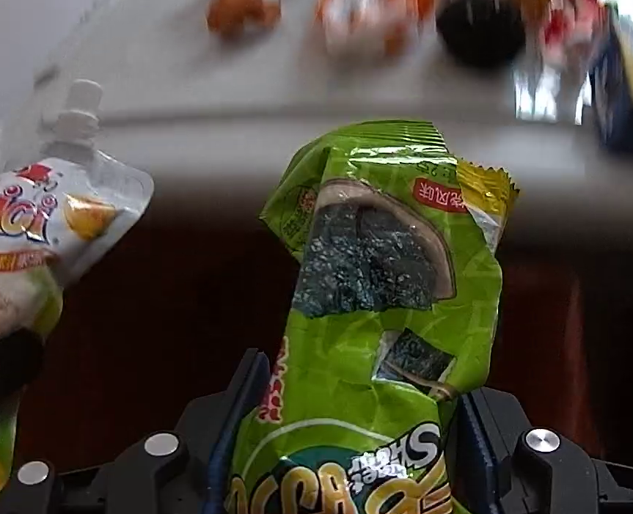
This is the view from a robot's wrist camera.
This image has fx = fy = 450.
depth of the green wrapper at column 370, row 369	8.7 cm
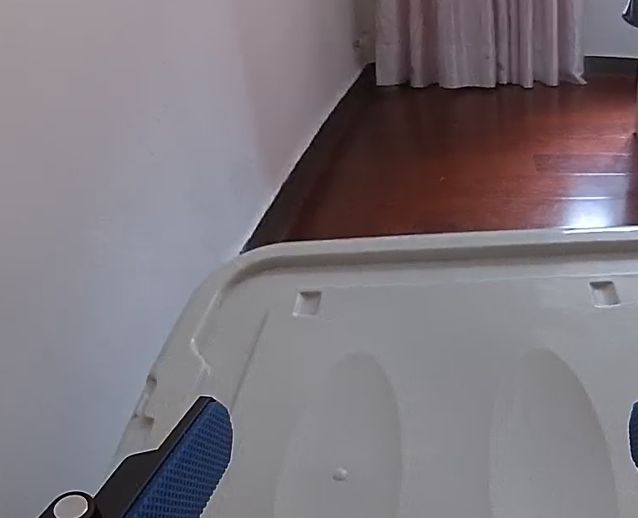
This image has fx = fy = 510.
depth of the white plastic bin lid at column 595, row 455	23.8 cm
